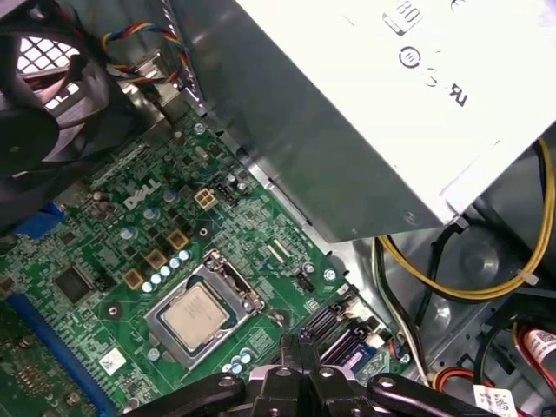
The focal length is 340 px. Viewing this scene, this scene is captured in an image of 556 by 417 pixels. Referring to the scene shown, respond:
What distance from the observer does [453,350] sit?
0.23 metres

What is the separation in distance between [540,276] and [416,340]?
10.3cm

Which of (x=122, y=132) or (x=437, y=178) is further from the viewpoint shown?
(x=122, y=132)

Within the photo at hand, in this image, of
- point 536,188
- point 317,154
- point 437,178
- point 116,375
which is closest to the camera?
point 437,178

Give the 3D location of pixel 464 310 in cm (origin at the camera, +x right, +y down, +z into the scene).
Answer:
(13.2, 6.9, 24.1)

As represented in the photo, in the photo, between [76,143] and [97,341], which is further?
[97,341]

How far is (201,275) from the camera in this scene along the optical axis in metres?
0.22

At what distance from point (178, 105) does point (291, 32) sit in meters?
0.14

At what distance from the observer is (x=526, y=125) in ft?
0.32

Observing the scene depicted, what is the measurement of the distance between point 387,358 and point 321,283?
0.208 feet

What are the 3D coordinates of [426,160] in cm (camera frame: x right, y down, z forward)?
(4.0, -1.4, 9.3)

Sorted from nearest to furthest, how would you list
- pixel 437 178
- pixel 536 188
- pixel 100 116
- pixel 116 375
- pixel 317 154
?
1. pixel 437 178
2. pixel 317 154
3. pixel 100 116
4. pixel 536 188
5. pixel 116 375

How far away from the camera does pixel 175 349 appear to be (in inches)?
8.38

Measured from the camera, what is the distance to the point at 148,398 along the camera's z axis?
212 mm

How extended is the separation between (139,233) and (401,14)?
19.3 cm

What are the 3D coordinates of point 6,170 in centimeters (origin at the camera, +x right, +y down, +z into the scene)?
(-11.0, -1.7, 13.7)

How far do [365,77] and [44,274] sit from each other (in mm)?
226

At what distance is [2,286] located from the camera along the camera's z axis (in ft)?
0.70

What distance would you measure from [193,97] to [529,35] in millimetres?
201

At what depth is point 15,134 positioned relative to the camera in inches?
4.93

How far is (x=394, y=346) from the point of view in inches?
8.38

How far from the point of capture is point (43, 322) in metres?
0.21

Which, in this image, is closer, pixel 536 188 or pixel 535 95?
pixel 535 95
